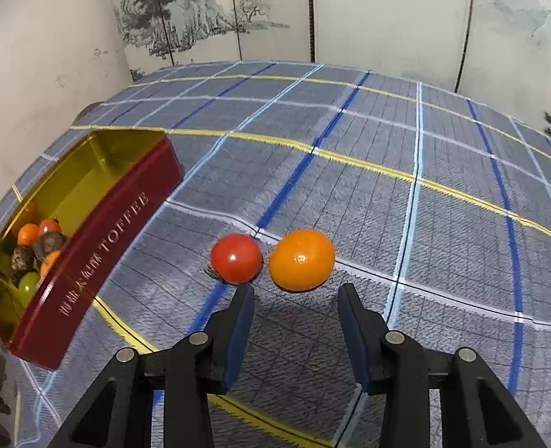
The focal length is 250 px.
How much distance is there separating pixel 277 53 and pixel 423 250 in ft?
3.200

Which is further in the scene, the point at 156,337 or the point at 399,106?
the point at 399,106

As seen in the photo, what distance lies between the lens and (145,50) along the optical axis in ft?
3.859

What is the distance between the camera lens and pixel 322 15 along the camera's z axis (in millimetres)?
593

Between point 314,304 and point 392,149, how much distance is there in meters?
0.184

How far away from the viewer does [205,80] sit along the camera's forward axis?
451mm

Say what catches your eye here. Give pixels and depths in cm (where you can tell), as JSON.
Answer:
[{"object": "painted folding screen", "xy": [379, 7]}, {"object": "loose orange", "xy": [302, 259], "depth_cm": 13.2}, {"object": "loose red tomato", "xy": [236, 258], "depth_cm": 14.2}]

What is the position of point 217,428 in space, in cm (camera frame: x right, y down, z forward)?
(-3.3, 10.9, 10.0)

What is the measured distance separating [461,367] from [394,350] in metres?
0.024

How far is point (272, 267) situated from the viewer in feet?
0.454

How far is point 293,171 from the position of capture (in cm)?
22.2

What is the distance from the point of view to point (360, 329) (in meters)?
0.078

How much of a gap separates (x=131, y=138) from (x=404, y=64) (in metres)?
0.776

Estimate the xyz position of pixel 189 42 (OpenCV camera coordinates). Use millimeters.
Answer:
(-487, -970, 1050)

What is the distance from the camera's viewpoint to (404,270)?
0.490 feet

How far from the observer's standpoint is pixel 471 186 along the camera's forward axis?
0.191m
